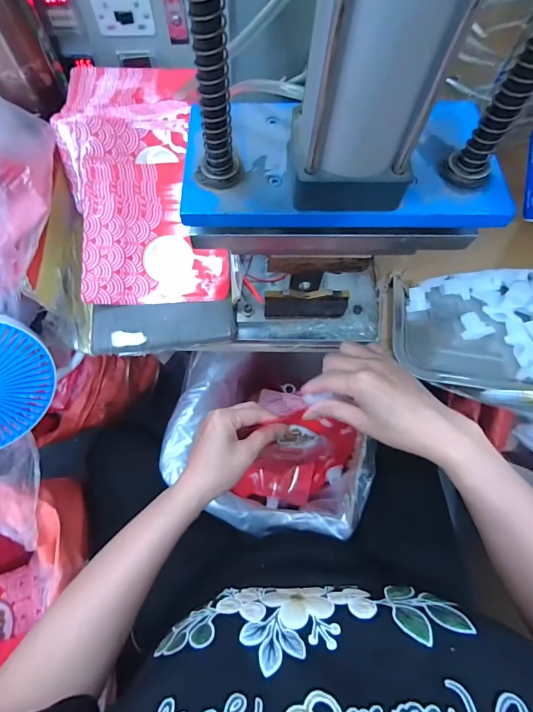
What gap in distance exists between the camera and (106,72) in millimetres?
450

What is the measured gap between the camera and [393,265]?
1.568 feet

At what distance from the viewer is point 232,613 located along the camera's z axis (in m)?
0.254

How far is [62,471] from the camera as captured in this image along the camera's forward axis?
103.6 cm

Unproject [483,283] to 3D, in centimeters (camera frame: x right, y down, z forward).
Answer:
(26.6, -9.3, 47.0)

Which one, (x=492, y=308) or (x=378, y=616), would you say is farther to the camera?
(x=492, y=308)

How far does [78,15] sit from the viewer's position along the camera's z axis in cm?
43.5

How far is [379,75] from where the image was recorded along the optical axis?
181 millimetres

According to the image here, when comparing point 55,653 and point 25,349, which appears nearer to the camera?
point 55,653

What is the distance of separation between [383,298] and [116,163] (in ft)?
1.311

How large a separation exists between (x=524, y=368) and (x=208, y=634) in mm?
427

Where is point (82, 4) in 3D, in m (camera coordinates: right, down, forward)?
(-0.238, -0.455, 0.423)

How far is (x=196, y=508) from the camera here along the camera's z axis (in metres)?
0.356

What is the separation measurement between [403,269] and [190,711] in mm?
447

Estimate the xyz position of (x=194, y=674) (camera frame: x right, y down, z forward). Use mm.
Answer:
(-42, 176, 223)

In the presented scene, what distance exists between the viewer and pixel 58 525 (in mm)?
457

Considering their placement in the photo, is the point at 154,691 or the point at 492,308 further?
the point at 492,308

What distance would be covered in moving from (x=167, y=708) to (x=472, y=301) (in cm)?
48.8

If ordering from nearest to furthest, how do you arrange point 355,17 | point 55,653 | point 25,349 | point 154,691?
1. point 355,17
2. point 154,691
3. point 55,653
4. point 25,349

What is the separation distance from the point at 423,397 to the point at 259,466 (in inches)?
14.84

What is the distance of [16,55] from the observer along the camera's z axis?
0.406 m

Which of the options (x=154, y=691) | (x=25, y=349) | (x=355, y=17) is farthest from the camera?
(x=25, y=349)

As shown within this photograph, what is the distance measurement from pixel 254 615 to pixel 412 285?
395 millimetres
